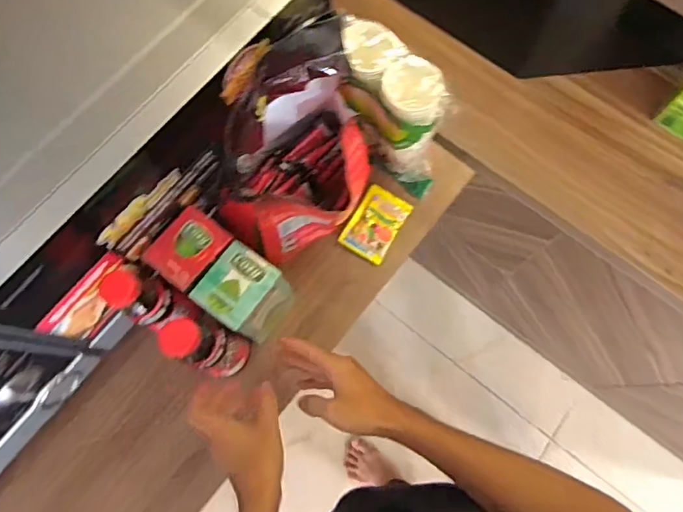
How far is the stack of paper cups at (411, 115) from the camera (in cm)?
69.2
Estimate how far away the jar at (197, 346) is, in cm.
58.0
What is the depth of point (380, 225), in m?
0.732
